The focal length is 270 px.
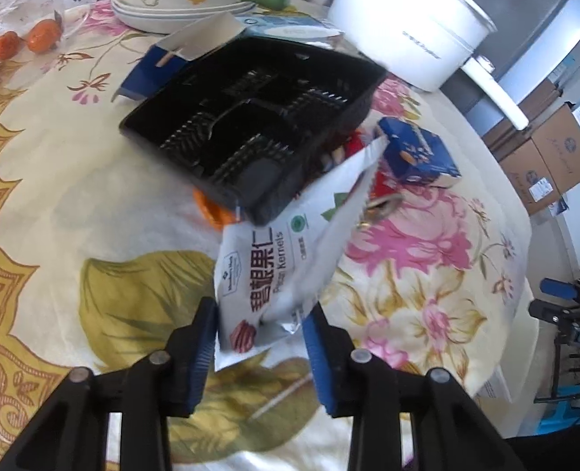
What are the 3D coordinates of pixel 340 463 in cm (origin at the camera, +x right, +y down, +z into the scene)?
(3.6, 13.6, 12.0)

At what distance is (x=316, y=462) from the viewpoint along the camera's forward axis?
0.116 meters

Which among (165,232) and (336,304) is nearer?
(165,232)

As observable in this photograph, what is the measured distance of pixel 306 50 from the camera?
5.38 inches

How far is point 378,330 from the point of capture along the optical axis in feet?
0.540

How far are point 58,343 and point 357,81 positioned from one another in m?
0.211

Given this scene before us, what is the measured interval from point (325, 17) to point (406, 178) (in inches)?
13.87

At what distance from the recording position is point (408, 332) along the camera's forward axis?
0.172 m

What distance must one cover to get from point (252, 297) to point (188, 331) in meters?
0.029

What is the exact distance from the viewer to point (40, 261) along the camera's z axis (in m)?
0.101

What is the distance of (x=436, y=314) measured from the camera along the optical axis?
0.611ft

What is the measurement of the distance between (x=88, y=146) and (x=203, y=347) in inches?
5.85

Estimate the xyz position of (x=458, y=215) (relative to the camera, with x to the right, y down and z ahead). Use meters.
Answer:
(0.177, -0.021, 0.246)

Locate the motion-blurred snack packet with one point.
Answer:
(289, 256)

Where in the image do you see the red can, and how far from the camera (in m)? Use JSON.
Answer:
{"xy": [382, 180], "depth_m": 0.143}

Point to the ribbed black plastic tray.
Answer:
[253, 136]

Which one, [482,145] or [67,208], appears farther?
[482,145]

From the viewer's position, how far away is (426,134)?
24.0cm

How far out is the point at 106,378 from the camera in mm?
65

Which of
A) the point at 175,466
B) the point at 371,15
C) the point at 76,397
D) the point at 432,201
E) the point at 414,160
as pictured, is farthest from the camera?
the point at 371,15
